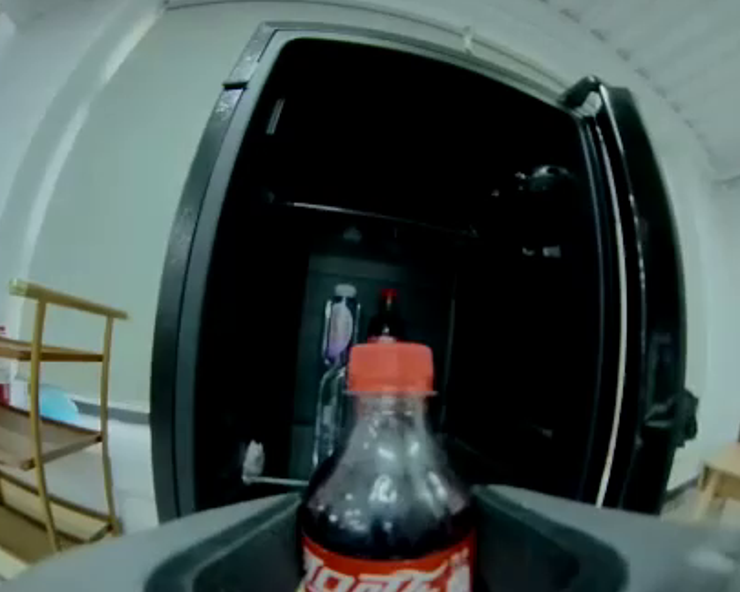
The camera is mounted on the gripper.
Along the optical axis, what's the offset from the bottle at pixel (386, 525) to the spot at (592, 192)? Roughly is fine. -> 17cm
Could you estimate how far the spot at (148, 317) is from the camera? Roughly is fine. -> 78cm
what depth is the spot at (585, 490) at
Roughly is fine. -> 17cm
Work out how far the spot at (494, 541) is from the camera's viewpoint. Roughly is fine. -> 6cm
